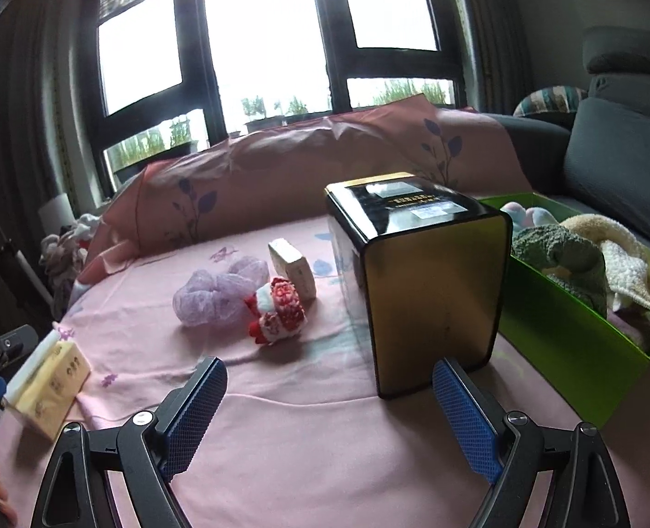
In three-dimensional space, how far apart are the small cream carton near (292, 267) and the green cloth near (563, 251), in cm? Round it.
Somewhere around 25 cm.

Okay, the black-and-gold tin near (420, 279) versus the small red-and-white knitted toy near (278, 312): which one's closer to the camera?
Pretty sure it's the black-and-gold tin.

I'd like to know which is nearer the camera: the pink sheet near (333, 449) or the small cream carton near (292, 267).
Going with the pink sheet.

Who's farther from the camera here, the green cloth near (563, 251) or the pink bolster near (310, 169)?
Farther: the pink bolster

Depth ordering question: the point at (129, 425) in front of the point at (393, 171) relative to the camera? Return a boolean.
true

